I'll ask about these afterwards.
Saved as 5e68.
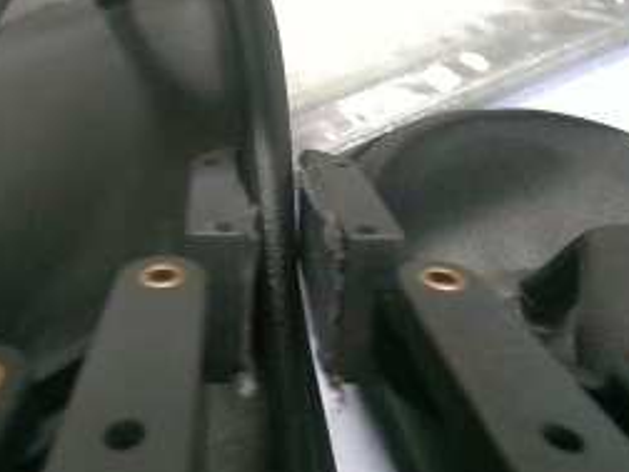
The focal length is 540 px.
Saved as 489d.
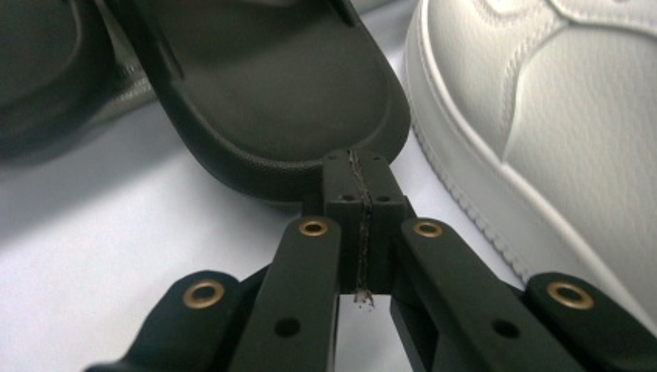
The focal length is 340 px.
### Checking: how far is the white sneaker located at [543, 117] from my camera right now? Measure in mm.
102

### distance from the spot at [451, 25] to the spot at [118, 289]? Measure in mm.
163

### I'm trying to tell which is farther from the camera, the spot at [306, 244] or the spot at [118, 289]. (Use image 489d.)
spot at [118, 289]

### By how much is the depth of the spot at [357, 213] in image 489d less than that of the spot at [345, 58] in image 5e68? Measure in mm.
109

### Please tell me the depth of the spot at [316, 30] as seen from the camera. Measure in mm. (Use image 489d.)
161

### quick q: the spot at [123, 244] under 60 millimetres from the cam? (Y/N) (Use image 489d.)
N

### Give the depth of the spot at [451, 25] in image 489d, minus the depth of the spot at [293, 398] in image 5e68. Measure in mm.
48

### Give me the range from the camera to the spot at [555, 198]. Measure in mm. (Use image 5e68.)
145

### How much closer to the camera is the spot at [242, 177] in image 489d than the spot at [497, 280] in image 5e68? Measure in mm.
22

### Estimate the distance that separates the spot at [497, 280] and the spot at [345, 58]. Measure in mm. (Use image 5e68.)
102

